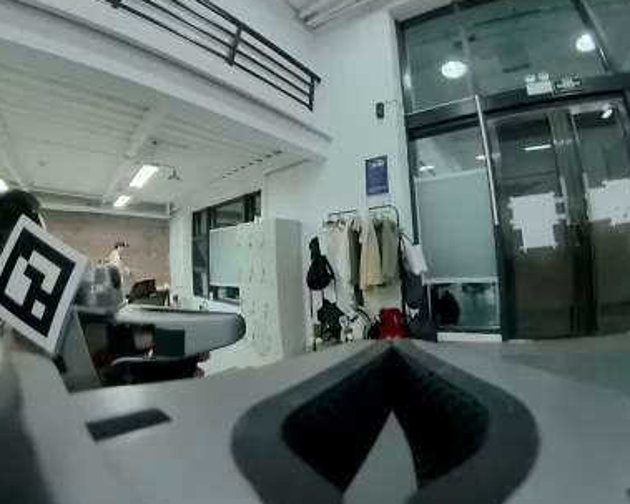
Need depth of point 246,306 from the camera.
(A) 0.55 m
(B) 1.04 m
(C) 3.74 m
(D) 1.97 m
C
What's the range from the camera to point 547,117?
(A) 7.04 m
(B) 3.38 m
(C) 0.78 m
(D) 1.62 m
D
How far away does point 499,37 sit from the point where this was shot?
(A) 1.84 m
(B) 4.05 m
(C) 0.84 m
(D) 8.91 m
A
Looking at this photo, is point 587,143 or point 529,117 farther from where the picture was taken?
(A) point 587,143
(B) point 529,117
B
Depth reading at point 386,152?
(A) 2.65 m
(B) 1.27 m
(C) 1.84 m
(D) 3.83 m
A
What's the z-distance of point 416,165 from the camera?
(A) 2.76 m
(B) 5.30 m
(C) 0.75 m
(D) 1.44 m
A
